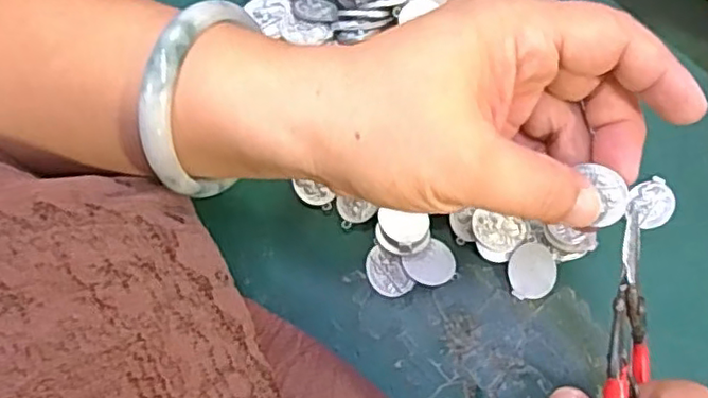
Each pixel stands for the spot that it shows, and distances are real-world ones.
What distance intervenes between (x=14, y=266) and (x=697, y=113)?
7.82 inches

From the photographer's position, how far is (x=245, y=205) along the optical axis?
324 millimetres

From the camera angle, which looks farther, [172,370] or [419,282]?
[419,282]

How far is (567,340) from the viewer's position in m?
0.287

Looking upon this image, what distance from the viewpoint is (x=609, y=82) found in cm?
21.6

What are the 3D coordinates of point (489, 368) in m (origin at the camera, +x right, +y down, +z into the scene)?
(0.060, 0.076, 0.289)

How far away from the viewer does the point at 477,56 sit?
0.197 meters

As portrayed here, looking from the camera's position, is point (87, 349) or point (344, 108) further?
point (344, 108)

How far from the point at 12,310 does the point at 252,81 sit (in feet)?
0.306

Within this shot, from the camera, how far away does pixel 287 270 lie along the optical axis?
31.5 centimetres

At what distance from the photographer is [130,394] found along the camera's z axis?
0.172 metres

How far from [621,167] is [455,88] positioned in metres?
0.069

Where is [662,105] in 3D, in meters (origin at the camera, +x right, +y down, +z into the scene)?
(0.099, -0.030, 0.205)

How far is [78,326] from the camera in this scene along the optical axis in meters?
0.173

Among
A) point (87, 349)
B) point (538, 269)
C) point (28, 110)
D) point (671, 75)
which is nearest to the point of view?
point (87, 349)

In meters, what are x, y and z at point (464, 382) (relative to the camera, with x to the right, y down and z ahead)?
(0.049, 0.082, 0.289)

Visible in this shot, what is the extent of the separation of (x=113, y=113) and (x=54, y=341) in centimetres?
9.3

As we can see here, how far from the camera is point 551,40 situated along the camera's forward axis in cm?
19.6

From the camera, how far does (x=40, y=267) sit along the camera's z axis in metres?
0.179

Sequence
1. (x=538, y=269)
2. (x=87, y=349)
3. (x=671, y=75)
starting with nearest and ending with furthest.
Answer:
1. (x=87, y=349)
2. (x=671, y=75)
3. (x=538, y=269)

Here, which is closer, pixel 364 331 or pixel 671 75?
pixel 671 75

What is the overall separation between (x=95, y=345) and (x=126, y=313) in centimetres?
1.5

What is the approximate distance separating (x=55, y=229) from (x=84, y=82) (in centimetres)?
6.5
